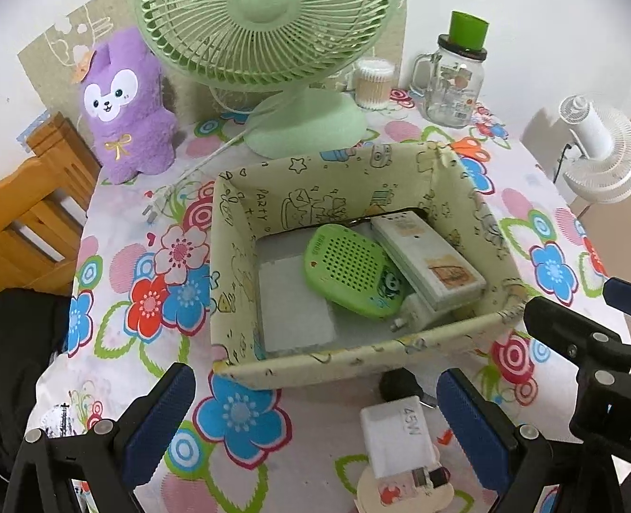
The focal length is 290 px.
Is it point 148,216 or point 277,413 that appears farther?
point 148,216

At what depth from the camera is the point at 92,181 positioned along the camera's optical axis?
0.385 m

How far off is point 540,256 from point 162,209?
471 millimetres

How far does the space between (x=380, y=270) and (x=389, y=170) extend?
0.085 meters

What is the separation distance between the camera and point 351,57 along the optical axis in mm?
232

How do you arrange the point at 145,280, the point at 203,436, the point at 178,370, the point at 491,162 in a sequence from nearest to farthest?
1. the point at 178,370
2. the point at 203,436
3. the point at 145,280
4. the point at 491,162

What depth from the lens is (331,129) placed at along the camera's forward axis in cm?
35.9

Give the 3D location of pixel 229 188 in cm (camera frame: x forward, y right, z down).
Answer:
(21.4, -6.6, -5.4)

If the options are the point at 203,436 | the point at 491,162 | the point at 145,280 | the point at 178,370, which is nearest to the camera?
the point at 178,370

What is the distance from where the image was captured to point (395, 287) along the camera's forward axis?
239mm

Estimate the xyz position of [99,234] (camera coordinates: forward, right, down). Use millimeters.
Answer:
(320, -298, -37)

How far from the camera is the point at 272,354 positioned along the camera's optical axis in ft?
0.669

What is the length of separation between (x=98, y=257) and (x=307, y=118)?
1.097 ft

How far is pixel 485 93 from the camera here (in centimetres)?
49.8

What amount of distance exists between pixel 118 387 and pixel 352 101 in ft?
1.568

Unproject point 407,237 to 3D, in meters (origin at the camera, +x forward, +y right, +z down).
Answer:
(0.235, 0.077, -0.017)

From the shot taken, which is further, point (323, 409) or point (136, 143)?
point (136, 143)

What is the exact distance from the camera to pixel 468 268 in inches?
7.63

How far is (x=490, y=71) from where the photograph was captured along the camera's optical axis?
445 millimetres

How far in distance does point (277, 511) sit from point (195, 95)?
54.1 cm

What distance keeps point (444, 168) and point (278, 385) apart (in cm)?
21.7

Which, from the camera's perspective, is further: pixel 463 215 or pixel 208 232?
pixel 208 232

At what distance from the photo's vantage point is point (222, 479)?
0.182m
